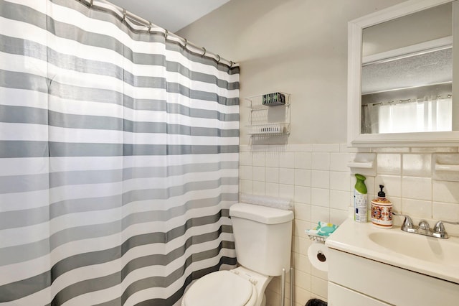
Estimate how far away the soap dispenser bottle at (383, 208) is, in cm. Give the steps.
Edges: (381, 184), (381, 226)
Actual size ≈ 21.4 cm
Apparent size = 226 − 184 = 42 px
Focal length ≈ 210 px
Depth = focal length × actual size / apparent size = 210 × 21.4 / 42 = 107.0 cm
